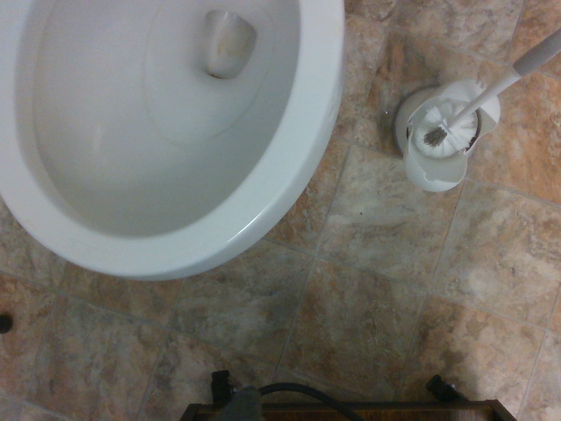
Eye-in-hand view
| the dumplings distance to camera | not visible |
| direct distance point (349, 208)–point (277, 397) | 329 mm |
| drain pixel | (230, 39) |
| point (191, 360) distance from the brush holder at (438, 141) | 520 mm |
